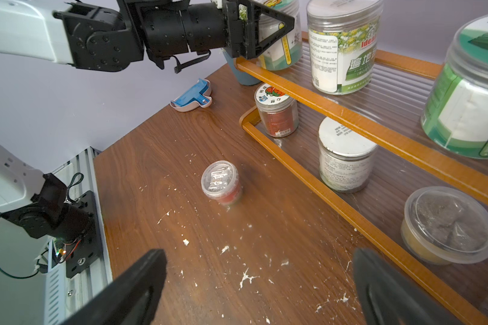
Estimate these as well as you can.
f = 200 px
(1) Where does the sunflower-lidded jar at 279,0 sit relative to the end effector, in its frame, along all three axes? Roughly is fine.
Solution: 0.04 m right, 0.14 m up and 0.31 m forward.
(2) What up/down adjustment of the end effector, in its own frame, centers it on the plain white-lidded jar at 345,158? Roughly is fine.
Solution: Shift 0.05 m down.
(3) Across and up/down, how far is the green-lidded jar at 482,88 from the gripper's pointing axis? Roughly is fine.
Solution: It's 0.17 m right and 0.06 m up in the gripper's frame.
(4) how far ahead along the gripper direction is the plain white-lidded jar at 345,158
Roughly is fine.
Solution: Estimated 0.18 m.
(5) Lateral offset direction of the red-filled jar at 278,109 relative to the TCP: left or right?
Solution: Looks like right.
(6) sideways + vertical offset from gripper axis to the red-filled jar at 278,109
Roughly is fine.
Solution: The alignment correction needed for the red-filled jar at 278,109 in the gripper frame is 0.05 m right and 0.03 m down.
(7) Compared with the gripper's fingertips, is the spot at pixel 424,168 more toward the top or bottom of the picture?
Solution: The spot at pixel 424,168 is closer to the top edge than the gripper's fingertips.
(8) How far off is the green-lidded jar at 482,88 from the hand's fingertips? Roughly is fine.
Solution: 0.20 m.
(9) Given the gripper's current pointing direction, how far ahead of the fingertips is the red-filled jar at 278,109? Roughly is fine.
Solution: 0.33 m along the approach axis.
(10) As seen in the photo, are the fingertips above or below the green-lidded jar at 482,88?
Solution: The fingertips appear below the green-lidded jar at 482,88 in the photo.
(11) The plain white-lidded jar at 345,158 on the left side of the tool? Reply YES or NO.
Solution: NO
